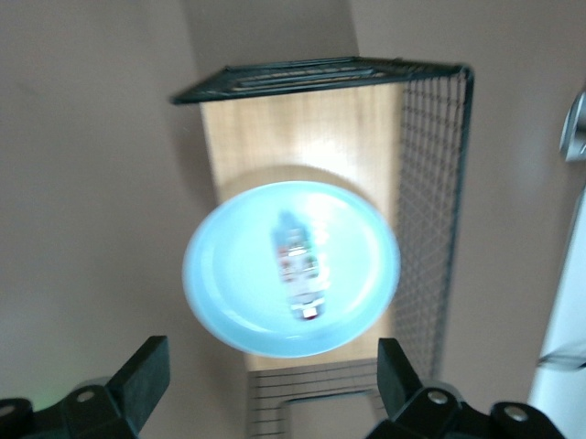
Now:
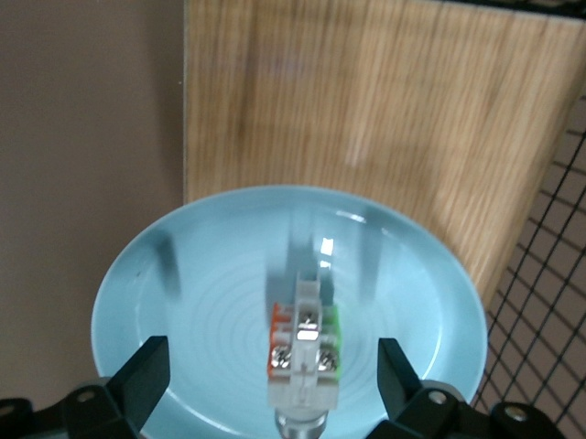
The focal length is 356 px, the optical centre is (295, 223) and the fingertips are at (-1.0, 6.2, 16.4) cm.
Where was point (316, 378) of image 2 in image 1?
[308, 274]
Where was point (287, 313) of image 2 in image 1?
[285, 248]
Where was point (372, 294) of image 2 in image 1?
[329, 230]
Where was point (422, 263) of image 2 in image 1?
[350, 208]
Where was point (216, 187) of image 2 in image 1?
[235, 192]
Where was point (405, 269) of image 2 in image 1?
[344, 214]
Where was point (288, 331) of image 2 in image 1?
[287, 255]
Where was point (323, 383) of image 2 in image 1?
[313, 277]
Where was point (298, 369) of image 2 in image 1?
[297, 271]
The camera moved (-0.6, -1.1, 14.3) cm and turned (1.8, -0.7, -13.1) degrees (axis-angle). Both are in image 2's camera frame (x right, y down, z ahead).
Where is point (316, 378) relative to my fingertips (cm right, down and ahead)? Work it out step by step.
Match in image 1: (308, 274)
Lens distortion: small
Corrected for the turn = (308, 274) rotated by (-1.8, 0.7, 13.1) degrees = (299, 288)
Disparity in y = 288 - 378 = -90 px
Pixels from centre = 288 - 223 = 65 px
Depth = (focal length * move down - pixels from centre * move ahead) / disparity = (356 * (-1.1) - 65 * 14.3) / (-90) = (-391.6 - 929.5) / (-90) = -1321.1 / (-90) = 14.7 cm
Right of the camera = (x - centre x) * depth / focal length = (316 - 295) * 14.7 / 356 = 0.9 cm
Down from the camera = (y - centre y) * depth / focal length = (378 - 223) * 14.7 / 356 = 6.4 cm
From the fingertips = (right, down, depth) - fingertips = (0.9, 6.4, 14.7) - (-1.0, 6.2, 16.4) = (1.9, 0.2, -1.7) cm
Between the fingers? yes
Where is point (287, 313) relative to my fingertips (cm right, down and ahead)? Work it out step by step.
Match in image 1: (285, 248)
Lens distortion: small
Corrected for the turn = (285, 248) rotated by (-1.8, 0.7, 13.1) degrees = (283, 257)
Disparity in y = 257 - 313 = -56 px
Pixels from centre = 257 - 223 = 34 px
Depth = (focal length * move down - pixels from centre * move ahead) / disparity = (356 * (-1.1) - 34 * 14.3) / (-56) = (-391.6 - 486.2) / (-56) = -877.8 / (-56) = 15.7 cm
Right of the camera = (x - centre x) * depth / focal length = (287 - 295) * 15.7 / 356 = -0.4 cm
Down from the camera = (y - centre y) * depth / focal length = (313 - 223) * 15.7 / 356 = 4.0 cm
From the fingertips = (right, down, depth) - fingertips = (-0.4, 4.0, 15.7) - (-1.0, 6.2, 16.4) = (0.6, -2.2, -0.7) cm
Between the fingers? no
